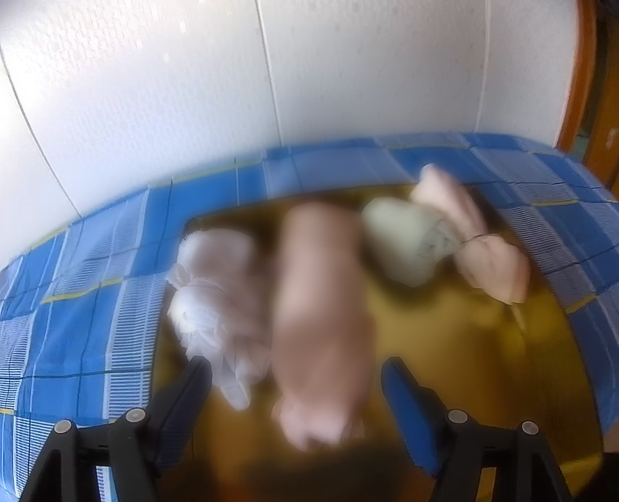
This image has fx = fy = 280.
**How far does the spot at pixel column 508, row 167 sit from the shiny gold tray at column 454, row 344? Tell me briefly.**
About 35.0 centimeters apart.

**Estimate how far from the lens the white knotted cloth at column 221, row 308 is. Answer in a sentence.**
The white knotted cloth at column 221, row 308 sits about 15.0 centimeters away.

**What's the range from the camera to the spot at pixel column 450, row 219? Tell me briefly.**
Around 19.1 centimeters.

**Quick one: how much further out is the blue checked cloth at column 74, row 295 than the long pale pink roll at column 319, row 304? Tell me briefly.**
Looks like 10.1 centimeters.

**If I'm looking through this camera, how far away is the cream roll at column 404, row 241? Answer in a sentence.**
I'd say 19.0 centimeters.

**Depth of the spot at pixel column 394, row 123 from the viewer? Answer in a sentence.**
Its depth is about 41.6 centimeters.

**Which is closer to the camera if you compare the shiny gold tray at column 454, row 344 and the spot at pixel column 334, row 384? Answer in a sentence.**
The closer one is the spot at pixel column 334, row 384.

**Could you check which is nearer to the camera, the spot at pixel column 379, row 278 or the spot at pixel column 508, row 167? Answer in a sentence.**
The spot at pixel column 379, row 278 is closer.

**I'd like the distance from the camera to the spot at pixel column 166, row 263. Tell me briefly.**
Depth: 25.9 centimeters.

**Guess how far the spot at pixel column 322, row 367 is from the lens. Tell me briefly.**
11.9 centimeters from the camera.

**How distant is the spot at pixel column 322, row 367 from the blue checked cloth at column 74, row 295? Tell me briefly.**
Estimated: 31.7 centimeters.

